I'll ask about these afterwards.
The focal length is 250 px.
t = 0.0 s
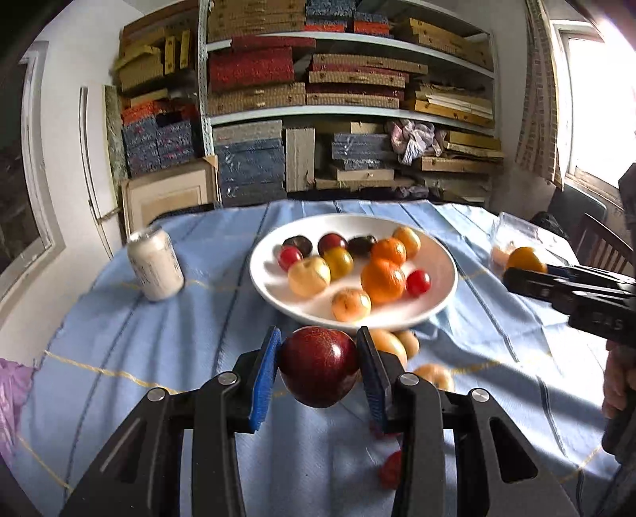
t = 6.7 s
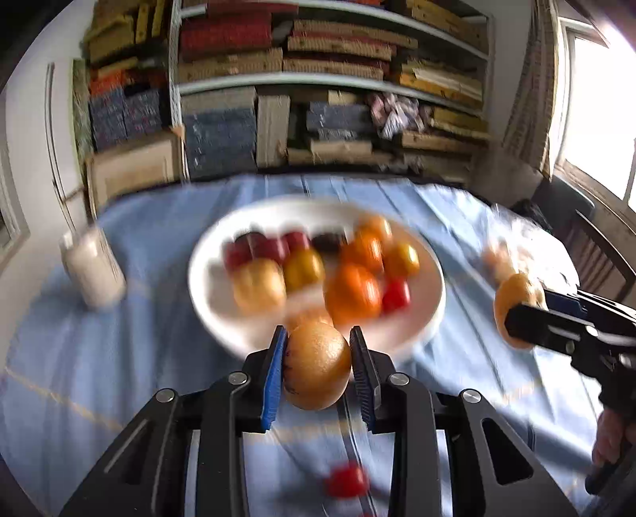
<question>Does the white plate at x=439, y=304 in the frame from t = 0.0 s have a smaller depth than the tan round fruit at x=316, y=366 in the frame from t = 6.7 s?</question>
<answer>no</answer>
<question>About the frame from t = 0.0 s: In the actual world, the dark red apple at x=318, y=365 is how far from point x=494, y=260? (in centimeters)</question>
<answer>38.0 centimeters</answer>
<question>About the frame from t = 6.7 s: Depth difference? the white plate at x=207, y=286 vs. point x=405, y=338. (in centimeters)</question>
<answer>2.9 centimeters</answer>
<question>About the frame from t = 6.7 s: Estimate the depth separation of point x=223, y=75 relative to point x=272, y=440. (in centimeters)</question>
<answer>70.0 centimeters</answer>
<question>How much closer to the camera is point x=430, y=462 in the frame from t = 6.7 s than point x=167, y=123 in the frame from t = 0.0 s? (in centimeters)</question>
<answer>107.5 centimeters</answer>
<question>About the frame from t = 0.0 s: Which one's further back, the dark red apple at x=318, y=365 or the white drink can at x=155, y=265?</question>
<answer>the white drink can</answer>
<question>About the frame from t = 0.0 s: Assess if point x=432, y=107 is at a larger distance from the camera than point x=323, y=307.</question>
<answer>yes</answer>
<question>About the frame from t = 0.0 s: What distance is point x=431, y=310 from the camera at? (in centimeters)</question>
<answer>21.0 centimeters</answer>
